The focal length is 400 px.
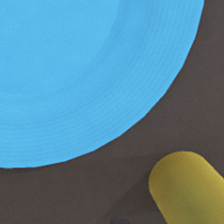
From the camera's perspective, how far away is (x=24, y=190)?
0.989 ft

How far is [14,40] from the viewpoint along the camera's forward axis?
259mm

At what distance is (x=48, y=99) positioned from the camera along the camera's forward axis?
0.275 meters

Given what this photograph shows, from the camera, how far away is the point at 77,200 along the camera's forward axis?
313 millimetres

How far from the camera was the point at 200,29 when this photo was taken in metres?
0.287

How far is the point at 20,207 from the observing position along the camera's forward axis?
0.306 m

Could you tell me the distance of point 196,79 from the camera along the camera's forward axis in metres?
0.299

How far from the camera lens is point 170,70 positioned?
0.906 ft
